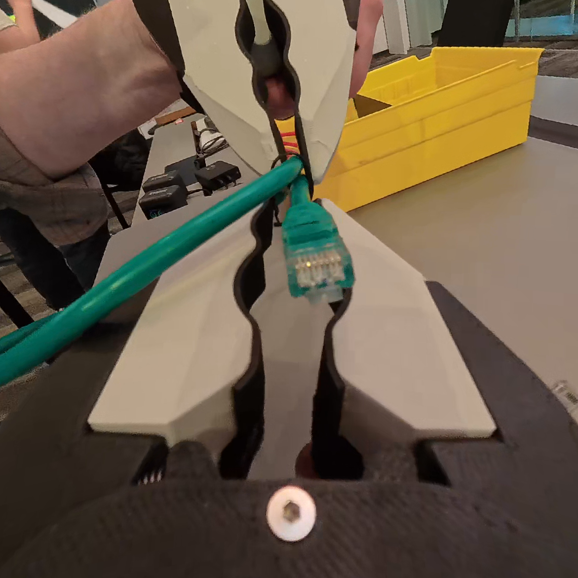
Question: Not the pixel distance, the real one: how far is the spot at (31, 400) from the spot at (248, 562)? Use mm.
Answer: 45 mm.

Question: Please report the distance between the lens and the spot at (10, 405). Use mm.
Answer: 1587 mm.

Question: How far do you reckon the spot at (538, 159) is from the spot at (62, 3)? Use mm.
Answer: 3666 mm.

